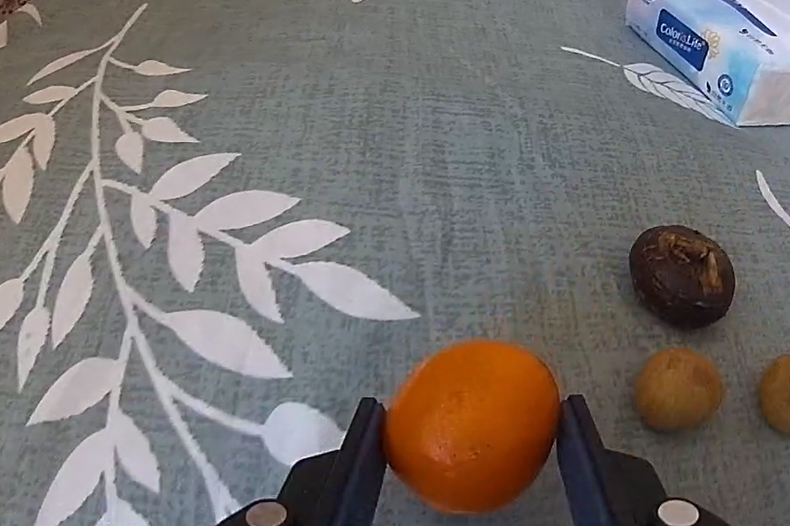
1. If a gripper is opened to exactly fit the tissue box @ (715, 42) and then used on the small tan fruit @ (676, 385), would the opening be too narrow or too wide?
A: too wide
B: too narrow
A
2. If the orange @ (469, 424) were moved to exactly where the dark brown wrinkled fruit @ (680, 274) is, would it look smaller in the photo?
A: no
B: yes
B
3. Seen from the camera, which direction should I sweep my arm to get from the orange @ (469, 424) over to the small tan fruit @ (676, 385): right or left?
A: right
B: left
A
4. From the camera's view, is the claim 'the small tan fruit @ (676, 385) is not right of the orange @ (469, 424)' mistaken?
A: yes
B: no
A
5. Pulled directly away from the camera, would the dark brown wrinkled fruit @ (680, 274) lead the way ahead of the orange @ (469, 424)?
A: no
B: yes
B
